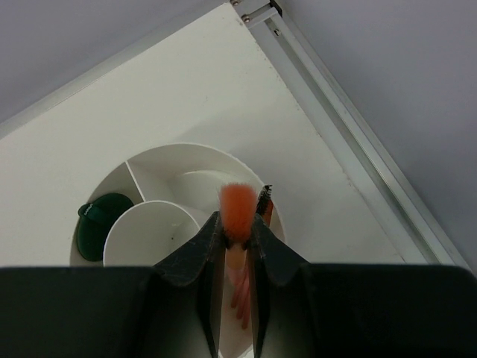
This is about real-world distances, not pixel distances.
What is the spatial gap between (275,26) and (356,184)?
0.203 meters

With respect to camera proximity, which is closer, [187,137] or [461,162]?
[461,162]

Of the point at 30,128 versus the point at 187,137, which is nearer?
the point at 187,137

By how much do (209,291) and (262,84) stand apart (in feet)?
0.846

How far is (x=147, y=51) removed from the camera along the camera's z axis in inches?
13.27

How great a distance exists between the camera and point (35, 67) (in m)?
0.333

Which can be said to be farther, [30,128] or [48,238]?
[30,128]

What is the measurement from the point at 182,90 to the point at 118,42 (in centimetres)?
11.2

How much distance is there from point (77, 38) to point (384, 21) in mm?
312

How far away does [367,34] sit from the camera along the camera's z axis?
242 mm

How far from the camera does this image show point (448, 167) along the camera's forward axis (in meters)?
0.232

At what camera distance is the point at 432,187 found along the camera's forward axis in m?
0.260

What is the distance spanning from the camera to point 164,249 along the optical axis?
0.752 feet

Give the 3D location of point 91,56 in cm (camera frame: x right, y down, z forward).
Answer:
(-17.5, -14.6, 35.1)

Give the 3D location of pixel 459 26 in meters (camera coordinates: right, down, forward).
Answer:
(0.127, -0.086, 0.165)

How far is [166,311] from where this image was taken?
1.89 inches

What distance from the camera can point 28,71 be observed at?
333 millimetres

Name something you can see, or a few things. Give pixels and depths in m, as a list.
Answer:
- white divided bowl (187, 149): 0.209 m
- orange-tipped brush (237, 209): 0.115 m
